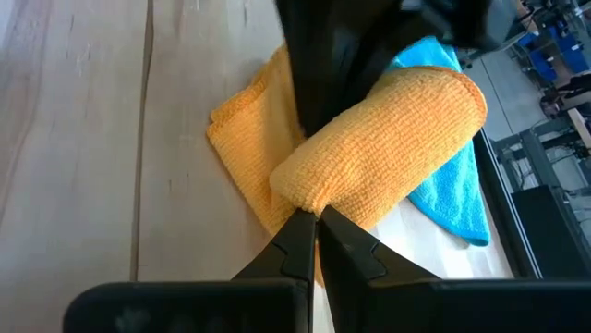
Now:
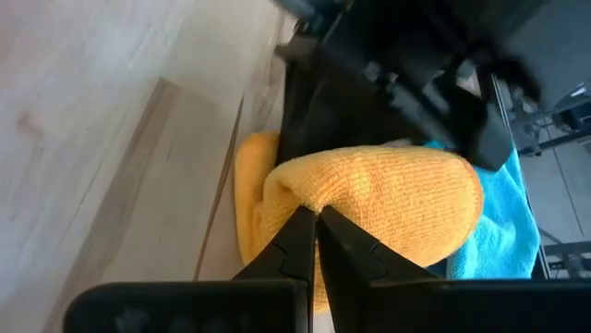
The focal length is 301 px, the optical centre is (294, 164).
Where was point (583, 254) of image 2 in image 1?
[511, 147]
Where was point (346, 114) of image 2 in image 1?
moved
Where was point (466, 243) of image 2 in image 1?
hidden
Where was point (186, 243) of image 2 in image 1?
[118, 114]
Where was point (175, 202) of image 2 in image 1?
[94, 72]
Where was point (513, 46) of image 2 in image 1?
moved
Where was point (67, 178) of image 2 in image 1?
out of view
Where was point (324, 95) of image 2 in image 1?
moved
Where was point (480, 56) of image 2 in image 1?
moved
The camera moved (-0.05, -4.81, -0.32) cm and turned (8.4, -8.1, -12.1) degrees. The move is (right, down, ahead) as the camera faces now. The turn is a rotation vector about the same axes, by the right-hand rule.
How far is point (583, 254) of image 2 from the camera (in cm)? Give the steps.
Match in image 1: (511, 147)
Lens distortion: small
With the camera's turn undone = (511, 147) rotated by (-8.4, 8.1, 12.1) degrees = (581, 249)
Shift in y = 249 - 254 = -5 px, too small to triangulate
Depth ~ 232.9 cm
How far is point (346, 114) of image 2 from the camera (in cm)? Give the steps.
Match in image 1: it moved, so can't triangulate
Depth ~ 13.3 cm
